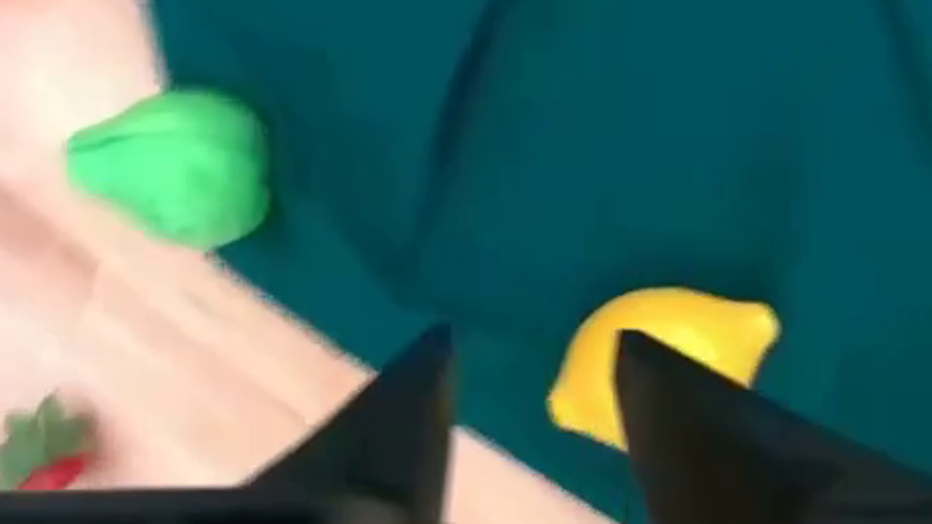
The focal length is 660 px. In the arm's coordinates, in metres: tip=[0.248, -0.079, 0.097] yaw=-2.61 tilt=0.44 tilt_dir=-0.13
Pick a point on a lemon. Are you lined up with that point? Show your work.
Lemon: pixel (678, 320)
Going straight down, the gripper lands at: (609, 275)
Error right in the picture ~ 0.021 m
Error up in the picture ~ -0.009 m
Picture right, in the arm's axes = (cos(yaw), sin(yaw)) = (cos(-2.61), sin(-2.61)) = (-0.862, -0.507)
Picture up, in the arm's axes = (-sin(yaw), cos(yaw)) = (0.507, -0.862)
Move = error right * picture right + error up * picture up = 0.021 * (-0.862, -0.507) + (-0.009) * (0.507, -0.862) = (-0.023, -0.003) m
Goal = tip + move = (0.248, -0.079) + (-0.023, -0.003) = (0.225, -0.082) m
Length of the move = sqrt((-0.023)**2 + (-0.003)**2) = 0.023 m
Lined up (within 0.02 m)? 0.023 >= 0.02, so no
